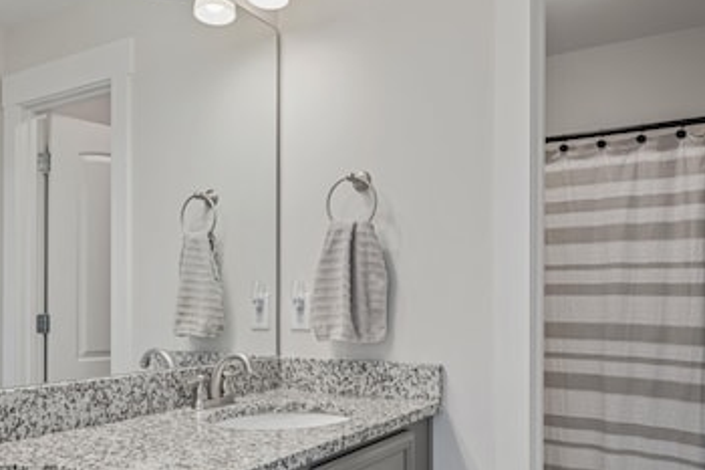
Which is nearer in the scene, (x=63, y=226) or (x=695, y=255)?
(x=63, y=226)

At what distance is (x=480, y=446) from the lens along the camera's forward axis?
5.58ft

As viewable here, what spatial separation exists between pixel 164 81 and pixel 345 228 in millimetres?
647

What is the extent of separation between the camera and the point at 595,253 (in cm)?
251

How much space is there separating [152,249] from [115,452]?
0.72 meters

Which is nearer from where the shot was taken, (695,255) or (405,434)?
(405,434)

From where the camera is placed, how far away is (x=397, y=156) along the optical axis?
191 centimetres

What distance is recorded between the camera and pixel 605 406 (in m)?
2.40

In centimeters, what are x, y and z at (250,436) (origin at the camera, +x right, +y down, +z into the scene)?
(-22, 43, 134)

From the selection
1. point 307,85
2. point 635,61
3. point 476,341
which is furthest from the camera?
point 635,61

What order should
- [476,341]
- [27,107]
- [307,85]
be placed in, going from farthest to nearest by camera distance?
[307,85]
[476,341]
[27,107]

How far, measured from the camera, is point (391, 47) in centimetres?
196

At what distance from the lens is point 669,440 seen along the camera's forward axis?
226 cm

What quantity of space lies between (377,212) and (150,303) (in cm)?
70

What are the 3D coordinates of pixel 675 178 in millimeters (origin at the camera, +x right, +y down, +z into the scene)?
(1165, -196, 2383)

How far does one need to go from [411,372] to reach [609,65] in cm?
173

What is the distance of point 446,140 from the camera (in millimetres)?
1838

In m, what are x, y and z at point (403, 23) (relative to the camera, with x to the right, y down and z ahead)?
(0.15, -0.60, 1.95)

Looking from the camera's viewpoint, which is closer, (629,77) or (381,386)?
(381,386)

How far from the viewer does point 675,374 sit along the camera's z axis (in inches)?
90.3

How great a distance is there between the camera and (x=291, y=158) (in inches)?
83.7

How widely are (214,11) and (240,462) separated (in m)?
1.42

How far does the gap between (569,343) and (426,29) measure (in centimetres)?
133
